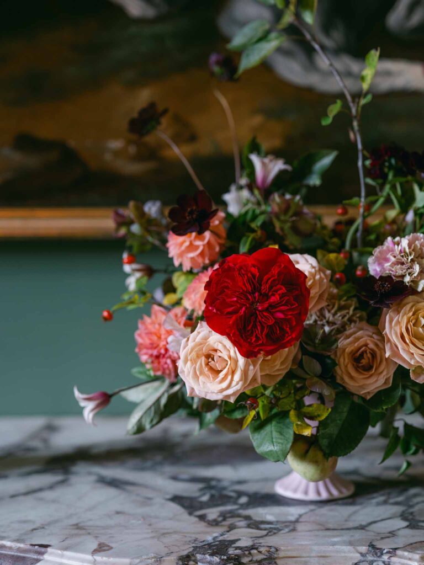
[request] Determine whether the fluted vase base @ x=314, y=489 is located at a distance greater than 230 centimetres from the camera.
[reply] no
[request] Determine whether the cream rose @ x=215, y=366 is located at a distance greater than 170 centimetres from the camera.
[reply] no
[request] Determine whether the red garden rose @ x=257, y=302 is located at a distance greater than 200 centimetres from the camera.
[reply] no
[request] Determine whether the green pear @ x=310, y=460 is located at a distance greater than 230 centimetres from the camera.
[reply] no
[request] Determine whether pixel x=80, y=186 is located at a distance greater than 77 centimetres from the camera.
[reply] yes
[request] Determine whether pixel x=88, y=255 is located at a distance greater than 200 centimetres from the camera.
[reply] no
